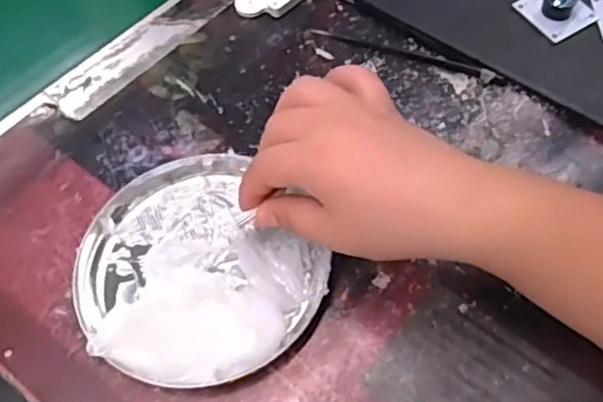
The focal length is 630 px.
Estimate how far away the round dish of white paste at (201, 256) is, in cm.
32.5
